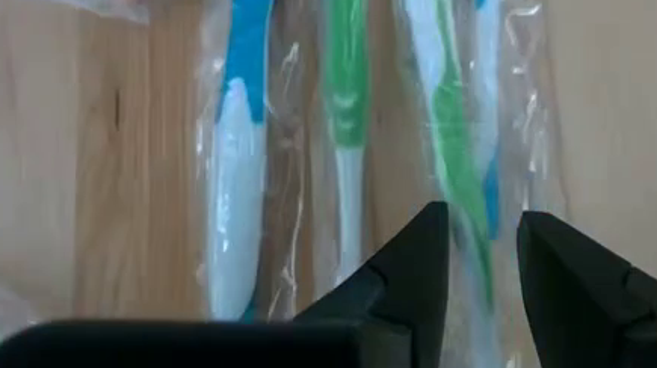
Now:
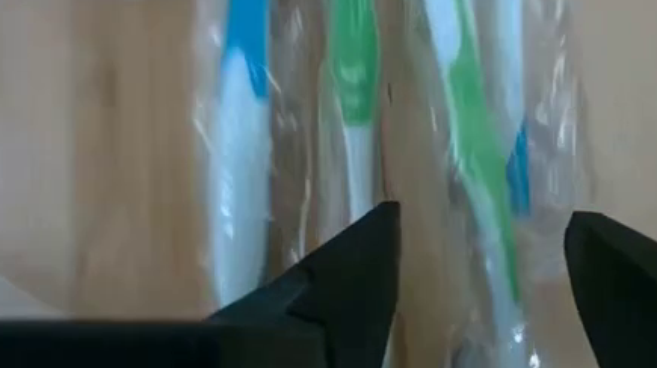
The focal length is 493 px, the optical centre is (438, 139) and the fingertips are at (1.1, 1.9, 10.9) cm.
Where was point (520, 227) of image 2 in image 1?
[495, 243]
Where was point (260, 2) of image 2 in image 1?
[259, 32]
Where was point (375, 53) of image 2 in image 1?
[366, 83]
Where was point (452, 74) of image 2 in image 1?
[437, 102]
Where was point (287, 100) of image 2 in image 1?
[283, 124]
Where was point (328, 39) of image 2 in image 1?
[322, 67]
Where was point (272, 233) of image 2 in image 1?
[264, 247]
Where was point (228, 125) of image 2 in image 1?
[227, 148]
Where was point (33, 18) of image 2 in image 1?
[44, 42]
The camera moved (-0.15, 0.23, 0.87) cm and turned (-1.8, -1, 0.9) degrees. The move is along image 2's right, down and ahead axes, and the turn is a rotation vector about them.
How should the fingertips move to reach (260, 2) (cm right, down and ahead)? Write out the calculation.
Same point in image 1: (259, 32)
Lens distortion: small
With the camera's turn undone = (259, 32) rotated by (1.8, 1, -0.9) degrees = (266, 19)
Parallax in y = 19 - 2 = 17 px
Pixels from centre = 19 - 139 = -120 px
Depth = (focal length · move down - pixels from centre · move ahead) / parallax = (493 · 0.23 - (-120) · 0.87) / 17 = (113.39 - (-104.4)) / 17 = 217.79 / 17 = 12.8 cm
Right of the camera = (x - centre x) · depth / focal length = (260 - 438) · 12.8 / 493 = -4.6 cm
Down from the camera = (y - centre y) · depth / focal length = (2 - 139) · 12.8 / 493 = -3.6 cm
From the fingertips = (right, down, depth) - fingertips = (-4.6, -3.6, 12.8) - (1.1, 1.9, 10.9) = (-5.7, -5.5, 1.9) cm
Would the fingertips close on that exact spot? no
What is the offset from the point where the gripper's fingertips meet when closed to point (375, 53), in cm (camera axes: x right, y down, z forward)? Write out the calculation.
Same point in image 1: (366, 83)
Lens distortion: small, but the point shifts too little to triangulate reliably
Depth by eye ≈ 12.4 cm
Right of the camera = (x - centre x) · depth / focal length = (375 - 438) · 12.4 / 493 = -1.6 cm
Down from the camera = (y - centre y) · depth / focal length = (53 - 139) · 12.4 / 493 = -2.2 cm
From the fingertips = (right, down, depth) - fingertips = (-1.6, -2.2, 12.4) - (1.1, 1.9, 10.9) = (-2.7, -4.1, 1.5) cm
Would the fingertips close on that exact spot? no
